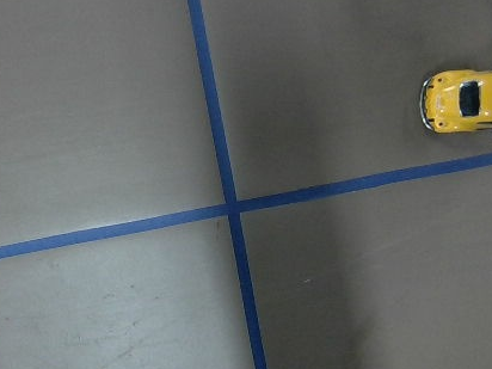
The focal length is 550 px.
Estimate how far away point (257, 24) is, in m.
0.441
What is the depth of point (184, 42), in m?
0.443
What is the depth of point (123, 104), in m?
0.450
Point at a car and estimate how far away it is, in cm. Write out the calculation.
Location: (461, 102)
Opposite edges: (488, 70), (491, 126)
Span in the image = √((491 − 488)² + (126 − 70)²) = 56 px
Actual span ≈ 4.2 cm
Distance = focal length × actual span / span in the image = 550 × 4.2 / 56 = 41.2 cm
